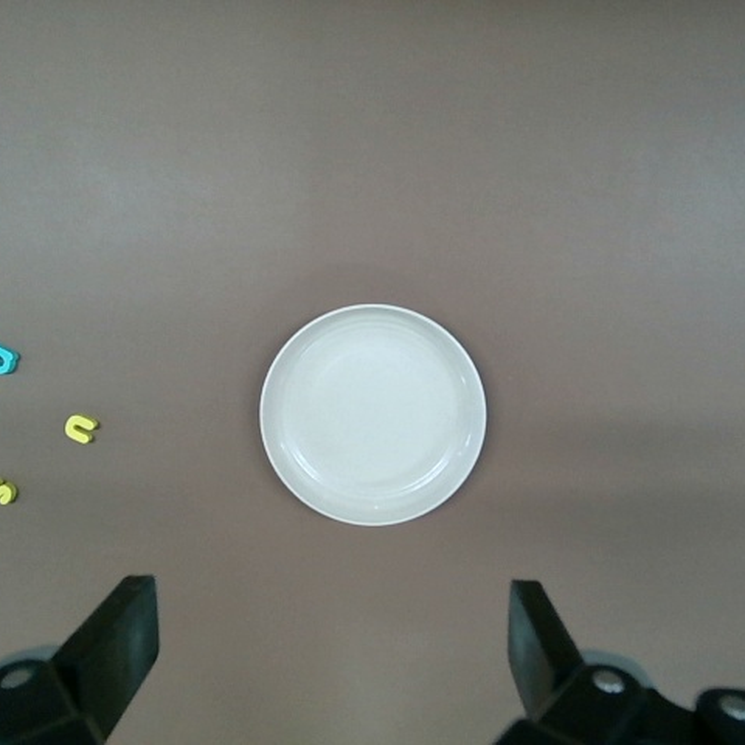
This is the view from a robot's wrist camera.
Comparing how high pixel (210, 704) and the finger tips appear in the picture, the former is lower.
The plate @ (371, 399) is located 15.0 inches from the end effector's fingertips.
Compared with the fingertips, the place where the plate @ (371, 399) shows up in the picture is higher.
